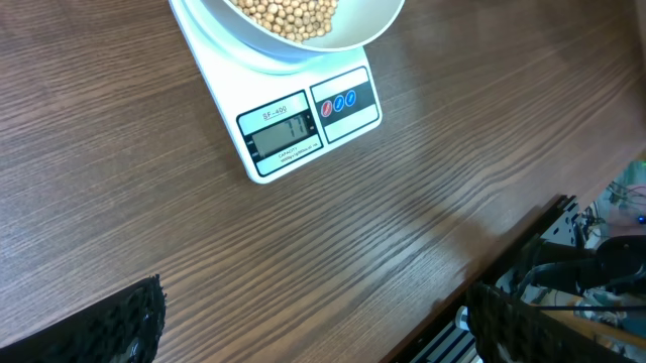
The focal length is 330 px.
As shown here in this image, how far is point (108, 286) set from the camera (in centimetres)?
23.8

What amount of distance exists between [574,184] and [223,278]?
593mm

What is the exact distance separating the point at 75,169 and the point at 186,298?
0.126 meters

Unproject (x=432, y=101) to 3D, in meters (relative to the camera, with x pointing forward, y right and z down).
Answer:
(0.390, 0.130, -0.097)

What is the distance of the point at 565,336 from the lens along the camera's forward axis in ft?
0.210

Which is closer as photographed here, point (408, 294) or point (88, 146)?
point (88, 146)

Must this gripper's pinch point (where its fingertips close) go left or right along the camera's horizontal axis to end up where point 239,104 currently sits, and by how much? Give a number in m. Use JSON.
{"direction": "left", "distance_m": 0.065}

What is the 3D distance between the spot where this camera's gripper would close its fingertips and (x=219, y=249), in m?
0.201

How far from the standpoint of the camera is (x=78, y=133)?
22.6 cm

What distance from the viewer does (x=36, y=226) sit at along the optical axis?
0.712ft

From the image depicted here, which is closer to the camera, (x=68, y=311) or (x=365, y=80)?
(x=68, y=311)

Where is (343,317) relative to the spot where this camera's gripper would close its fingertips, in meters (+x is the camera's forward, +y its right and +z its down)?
(0.243, 0.022, 0.105)

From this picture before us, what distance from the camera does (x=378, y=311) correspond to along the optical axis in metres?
0.359

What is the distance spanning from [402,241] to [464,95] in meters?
0.205

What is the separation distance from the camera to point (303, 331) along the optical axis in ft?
1.035

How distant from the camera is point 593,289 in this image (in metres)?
0.380

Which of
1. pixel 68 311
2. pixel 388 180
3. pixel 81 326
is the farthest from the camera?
pixel 388 180

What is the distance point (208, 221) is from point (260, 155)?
2.73 inches

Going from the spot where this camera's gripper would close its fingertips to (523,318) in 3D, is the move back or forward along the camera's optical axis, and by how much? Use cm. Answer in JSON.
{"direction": "back", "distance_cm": 2.1}

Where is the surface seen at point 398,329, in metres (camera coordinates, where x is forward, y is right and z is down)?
(0.374, 0.086, 0.168)

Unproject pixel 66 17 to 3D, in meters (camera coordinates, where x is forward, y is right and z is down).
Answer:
(0.222, -0.176, -0.113)

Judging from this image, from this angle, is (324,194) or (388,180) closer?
(324,194)

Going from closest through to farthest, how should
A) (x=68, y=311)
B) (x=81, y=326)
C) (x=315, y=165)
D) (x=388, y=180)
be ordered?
(x=81, y=326) < (x=68, y=311) < (x=315, y=165) < (x=388, y=180)

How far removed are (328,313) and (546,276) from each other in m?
0.309

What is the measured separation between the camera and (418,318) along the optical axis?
389 millimetres

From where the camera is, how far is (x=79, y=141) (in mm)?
227

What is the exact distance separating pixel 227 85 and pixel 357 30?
0.107 metres
